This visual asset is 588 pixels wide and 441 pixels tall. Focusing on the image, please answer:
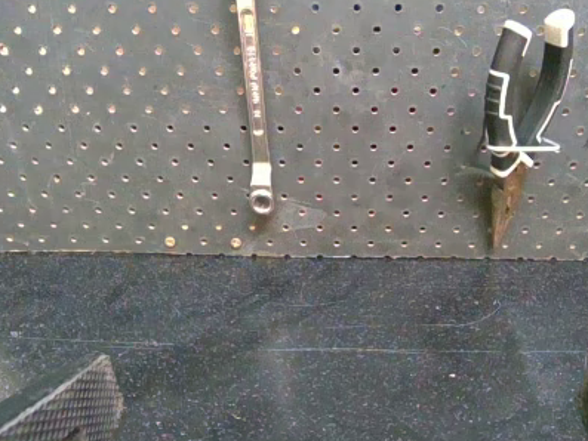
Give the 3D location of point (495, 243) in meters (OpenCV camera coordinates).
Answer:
(0.154, 0.018, 0.355)

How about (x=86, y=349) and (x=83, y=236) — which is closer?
(x=86, y=349)

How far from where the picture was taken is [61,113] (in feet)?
1.144

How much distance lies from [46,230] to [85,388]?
0.340m

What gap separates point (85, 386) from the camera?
94mm

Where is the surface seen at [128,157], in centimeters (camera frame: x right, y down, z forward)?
(-11.9, -4.6, 35.9)

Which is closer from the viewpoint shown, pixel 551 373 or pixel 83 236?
pixel 551 373

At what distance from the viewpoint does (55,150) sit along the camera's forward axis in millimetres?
362

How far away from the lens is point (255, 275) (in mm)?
365

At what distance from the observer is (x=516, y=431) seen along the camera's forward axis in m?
0.243

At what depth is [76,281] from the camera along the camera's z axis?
1.227 feet

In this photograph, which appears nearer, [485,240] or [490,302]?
[490,302]

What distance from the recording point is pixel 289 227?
0.372 m

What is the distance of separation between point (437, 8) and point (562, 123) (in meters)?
0.116

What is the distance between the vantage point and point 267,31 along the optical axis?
0.306 meters

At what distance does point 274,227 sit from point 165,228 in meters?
0.086

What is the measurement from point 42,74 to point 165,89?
0.084m

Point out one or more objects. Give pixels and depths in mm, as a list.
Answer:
- wrench [254, 77]: 310 mm
